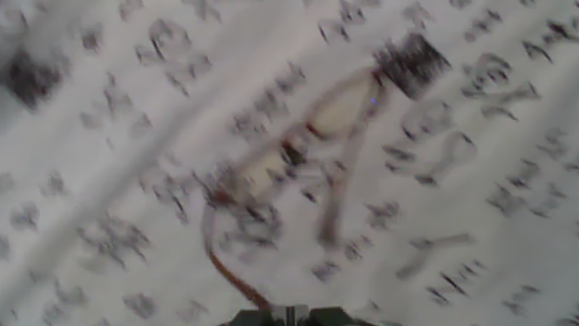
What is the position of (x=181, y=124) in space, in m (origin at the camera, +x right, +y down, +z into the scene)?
(-0.065, -0.023, 0.387)

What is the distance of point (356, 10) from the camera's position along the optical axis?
0.362m

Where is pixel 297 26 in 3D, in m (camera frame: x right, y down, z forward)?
(0.005, -0.079, 0.367)

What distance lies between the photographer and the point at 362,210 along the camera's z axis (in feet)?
1.267

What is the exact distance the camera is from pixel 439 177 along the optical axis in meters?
0.377

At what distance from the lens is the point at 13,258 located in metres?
0.416

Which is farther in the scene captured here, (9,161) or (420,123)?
(9,161)

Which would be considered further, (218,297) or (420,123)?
(218,297)

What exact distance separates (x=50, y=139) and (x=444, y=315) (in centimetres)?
26.5

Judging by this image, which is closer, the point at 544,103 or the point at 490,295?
the point at 544,103

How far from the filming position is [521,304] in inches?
15.26

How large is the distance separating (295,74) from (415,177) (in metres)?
0.094

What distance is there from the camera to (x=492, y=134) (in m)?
0.369

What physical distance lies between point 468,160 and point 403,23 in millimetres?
89

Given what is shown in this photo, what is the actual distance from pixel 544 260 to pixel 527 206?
0.035 m

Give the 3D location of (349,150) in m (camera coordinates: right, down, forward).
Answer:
(0.036, -0.008, 0.380)

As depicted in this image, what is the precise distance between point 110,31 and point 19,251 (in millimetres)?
154

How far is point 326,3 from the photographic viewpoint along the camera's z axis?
0.363 metres

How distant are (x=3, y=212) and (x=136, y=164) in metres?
0.093

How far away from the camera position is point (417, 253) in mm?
388

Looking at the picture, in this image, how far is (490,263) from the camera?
1.261ft
